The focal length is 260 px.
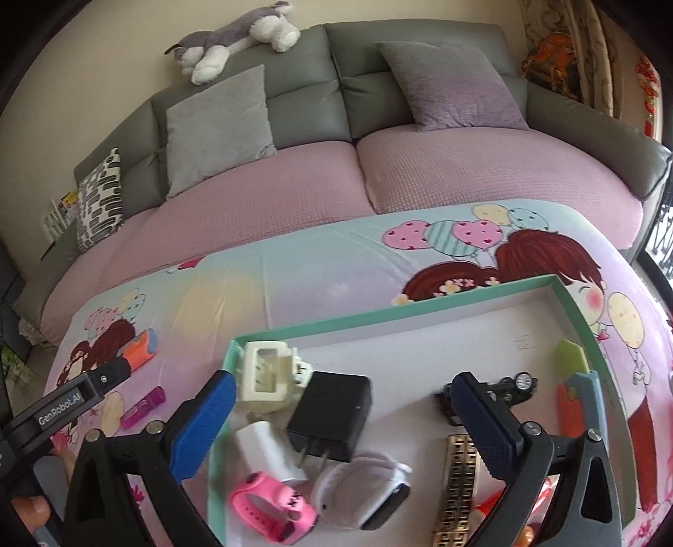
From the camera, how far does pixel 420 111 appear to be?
0.560 meters

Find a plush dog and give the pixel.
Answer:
[236, 33]

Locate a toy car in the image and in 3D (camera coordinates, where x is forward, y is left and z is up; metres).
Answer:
[509,386], at (0.126, -0.102, -0.054)

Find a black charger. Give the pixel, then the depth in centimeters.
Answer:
(332, 416), 13.5 centimeters

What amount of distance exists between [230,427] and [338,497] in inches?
3.85

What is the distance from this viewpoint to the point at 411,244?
274 mm

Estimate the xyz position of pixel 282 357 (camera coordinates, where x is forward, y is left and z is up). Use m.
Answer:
(0.189, 0.045, -0.045)

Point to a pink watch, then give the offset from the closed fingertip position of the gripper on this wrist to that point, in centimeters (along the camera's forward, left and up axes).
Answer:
(274, 513), offset (-1.3, 4.3, -9.9)

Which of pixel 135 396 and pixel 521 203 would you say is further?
pixel 521 203

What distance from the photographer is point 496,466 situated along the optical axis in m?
0.060

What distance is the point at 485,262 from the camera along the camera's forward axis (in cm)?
23.1

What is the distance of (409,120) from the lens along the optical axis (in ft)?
2.188

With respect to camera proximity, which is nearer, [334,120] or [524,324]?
[524,324]

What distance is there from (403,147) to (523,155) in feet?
0.943

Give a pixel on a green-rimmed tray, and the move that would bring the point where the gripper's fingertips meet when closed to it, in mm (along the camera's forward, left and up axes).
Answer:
(420,316), offset (66, -61, 22)

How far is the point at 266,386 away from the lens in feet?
0.571

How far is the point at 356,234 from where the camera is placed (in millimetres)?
312

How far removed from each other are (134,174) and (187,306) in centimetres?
100.4

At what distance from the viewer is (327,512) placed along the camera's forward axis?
0.118 meters

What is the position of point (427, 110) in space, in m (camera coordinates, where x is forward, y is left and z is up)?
(0.549, -0.239, 0.518)

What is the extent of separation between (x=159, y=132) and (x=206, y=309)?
1.109 m

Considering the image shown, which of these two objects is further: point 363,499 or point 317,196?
point 317,196

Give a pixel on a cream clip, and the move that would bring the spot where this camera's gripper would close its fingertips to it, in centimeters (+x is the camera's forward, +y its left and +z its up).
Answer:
(264, 376), offset (5.0, 5.7, -2.2)
